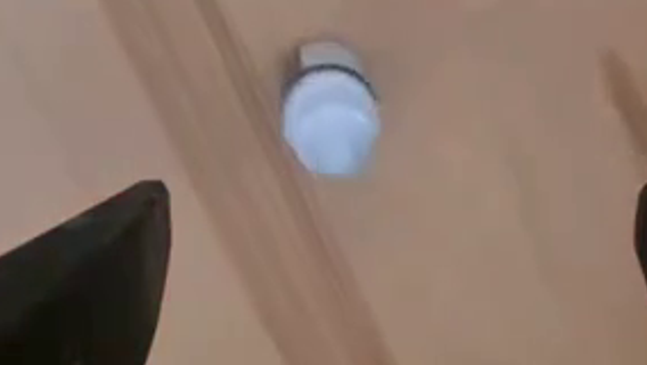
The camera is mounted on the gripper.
The width of the lone bottle is 0.020 meters.
The lone bottle appears at a camera distance of 0.149 meters.
